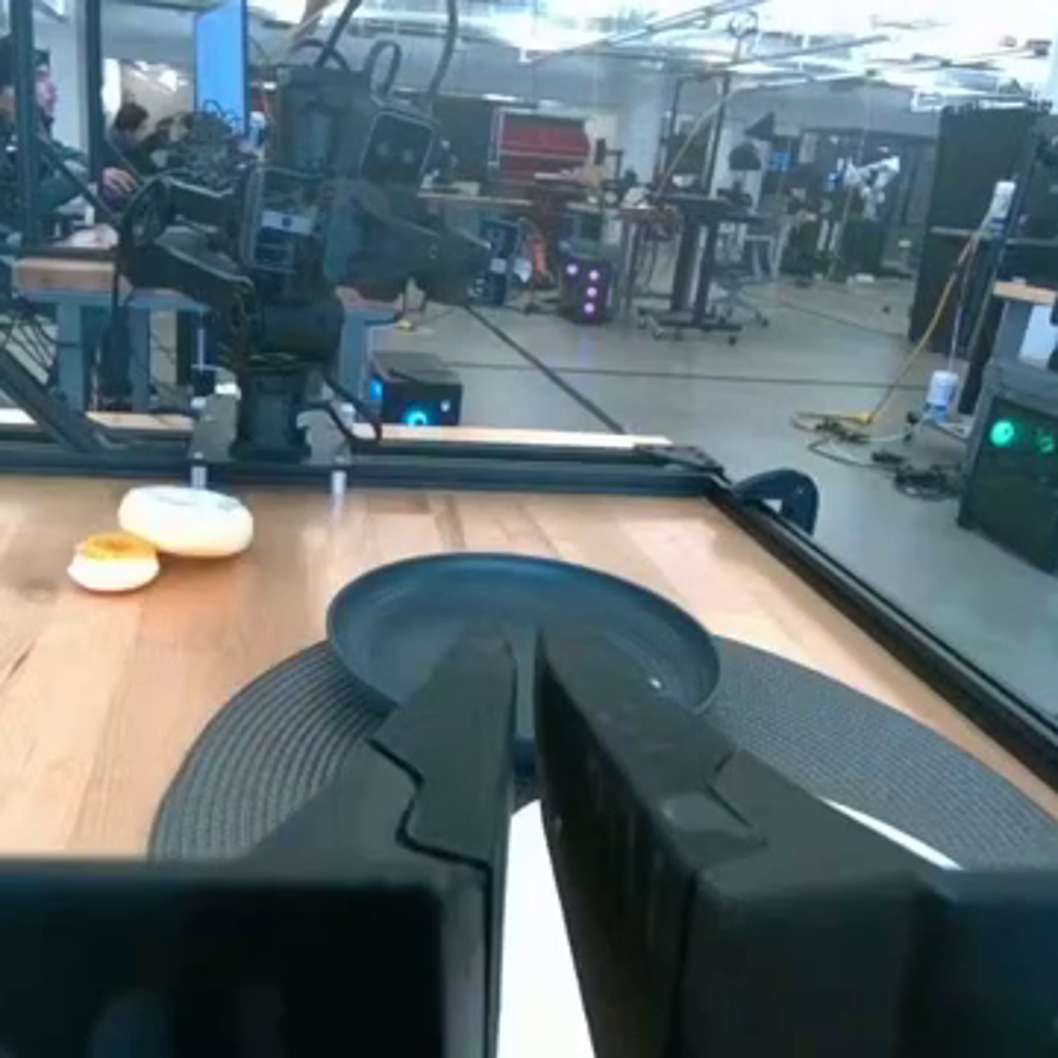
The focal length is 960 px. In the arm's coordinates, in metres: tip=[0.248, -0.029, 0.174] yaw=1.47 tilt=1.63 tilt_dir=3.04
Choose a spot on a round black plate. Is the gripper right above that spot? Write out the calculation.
Round black plate: at (412, 603)
Going straight down, the gripper lands: below the image
Offset right in the image: about 0.000 m
Offset up in the image: about 0.381 m
Image right, in the arm's axes = (cos(yaw), sin(yaw)) = (cos(1.47), sin(1.47)) = (0.101, 0.995)
Image up, in the arm's axes = (-sin(yaw), cos(yaw)) = (-0.995, 0.101)
Move = offset right * image right + offset up * image up = 0.000 * (0.101, 0.995) + 0.381 * (-0.995, 0.101) = (-0.379, 0.038) m
New position = tip + move = (0.248, -0.029) + (-0.379, 0.038) = (-0.131, 0.009) m
Distance to move = sqrt((-0.379)^2 + 0.038^2) = 0.381 m
Lined up (within 0.02 m)? 0.381 >= 0.02, so no
